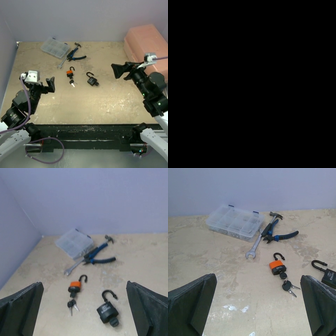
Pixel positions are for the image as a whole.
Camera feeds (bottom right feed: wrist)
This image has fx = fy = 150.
What is the depth value of the orange padlock seen at 277,267?
A. 849 mm
B. 480 mm
Answer: B. 480 mm
How much reach is still needed along the approach axis to get level with the black padlock seen at 330,277?
A. 102 mm
B. 171 mm
Answer: B. 171 mm
Could you work out how far sideways the hand needs to shift to line up with the orange padlock seen at 277,267?
A. left 46 mm
B. right 46 mm
Answer: B. right 46 mm
The black padlock seen at 330,277 right of the gripper?
A. Yes
B. No
Answer: A. Yes
